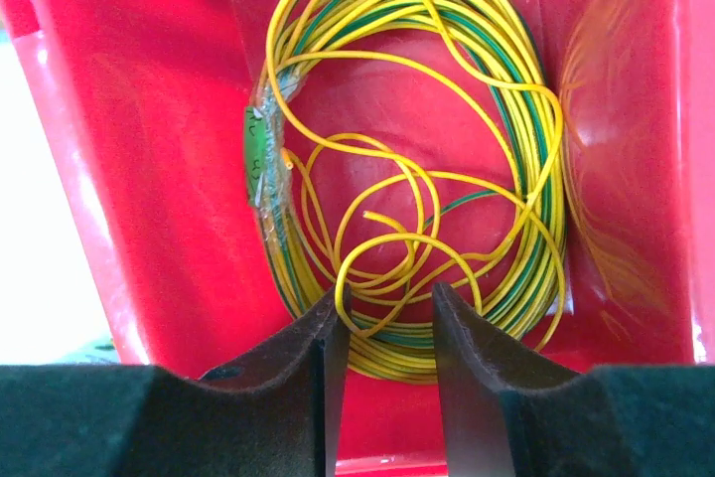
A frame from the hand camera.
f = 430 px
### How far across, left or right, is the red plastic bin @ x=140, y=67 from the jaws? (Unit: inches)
2.8 inches left.

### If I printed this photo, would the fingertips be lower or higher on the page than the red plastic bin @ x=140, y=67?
Lower.

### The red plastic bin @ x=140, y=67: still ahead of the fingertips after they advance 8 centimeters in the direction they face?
No.

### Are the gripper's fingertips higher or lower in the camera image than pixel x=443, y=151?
Lower.

